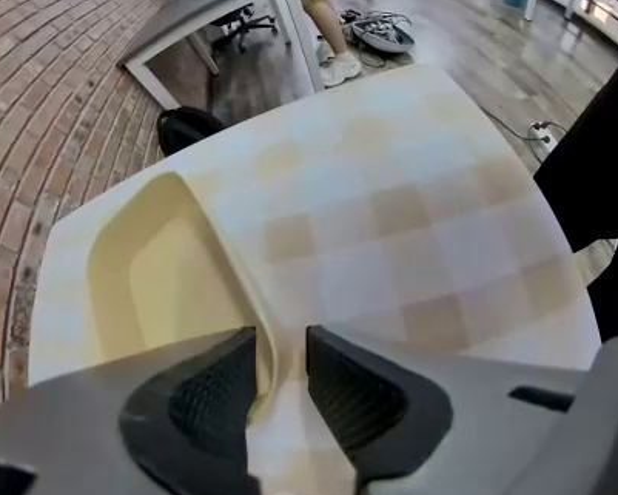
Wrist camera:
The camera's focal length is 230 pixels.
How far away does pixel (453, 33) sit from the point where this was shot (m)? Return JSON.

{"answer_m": 1.206}

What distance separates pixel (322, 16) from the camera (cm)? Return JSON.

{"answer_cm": 98.7}

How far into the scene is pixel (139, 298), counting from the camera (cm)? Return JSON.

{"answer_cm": 14.0}

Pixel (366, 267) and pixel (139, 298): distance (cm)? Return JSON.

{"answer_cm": 15.4}

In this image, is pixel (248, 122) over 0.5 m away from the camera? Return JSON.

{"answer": false}

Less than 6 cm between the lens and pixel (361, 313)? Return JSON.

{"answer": false}

